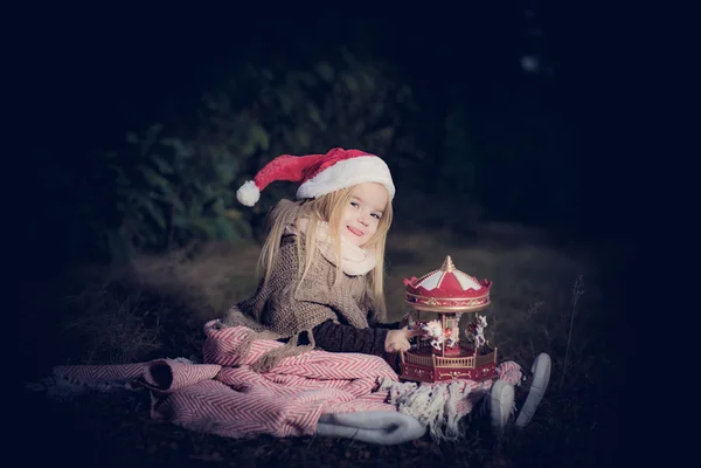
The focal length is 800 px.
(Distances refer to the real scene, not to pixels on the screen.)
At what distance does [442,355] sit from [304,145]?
11.8 ft

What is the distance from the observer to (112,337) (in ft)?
13.4

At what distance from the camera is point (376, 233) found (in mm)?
3863

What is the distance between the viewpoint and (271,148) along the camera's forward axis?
22.1 feet

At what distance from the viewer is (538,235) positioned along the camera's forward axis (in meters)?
7.59

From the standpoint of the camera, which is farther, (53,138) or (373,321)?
(53,138)

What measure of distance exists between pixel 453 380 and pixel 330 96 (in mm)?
4110

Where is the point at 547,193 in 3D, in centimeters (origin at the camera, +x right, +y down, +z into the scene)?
(209, -43, 847)

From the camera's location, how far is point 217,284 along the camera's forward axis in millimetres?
5473

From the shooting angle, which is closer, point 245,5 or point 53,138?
point 53,138

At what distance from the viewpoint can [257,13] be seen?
22.7 ft

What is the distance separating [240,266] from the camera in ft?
19.6

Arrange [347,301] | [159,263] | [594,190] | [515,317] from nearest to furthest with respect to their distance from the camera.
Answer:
[347,301]
[515,317]
[159,263]
[594,190]

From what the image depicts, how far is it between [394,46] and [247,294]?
3.45 meters

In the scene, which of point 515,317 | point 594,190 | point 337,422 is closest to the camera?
point 337,422

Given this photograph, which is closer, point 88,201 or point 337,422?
point 337,422

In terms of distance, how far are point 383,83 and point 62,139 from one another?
293 centimetres

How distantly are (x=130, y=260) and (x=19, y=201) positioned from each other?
782mm

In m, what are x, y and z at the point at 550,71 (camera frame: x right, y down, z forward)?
(2.10, -1.70, 8.38)

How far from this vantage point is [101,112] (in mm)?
5824

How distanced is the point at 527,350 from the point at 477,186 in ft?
14.5

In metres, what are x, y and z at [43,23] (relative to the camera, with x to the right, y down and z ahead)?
(-2.23, -1.52, 5.80)

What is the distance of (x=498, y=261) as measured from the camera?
258 inches
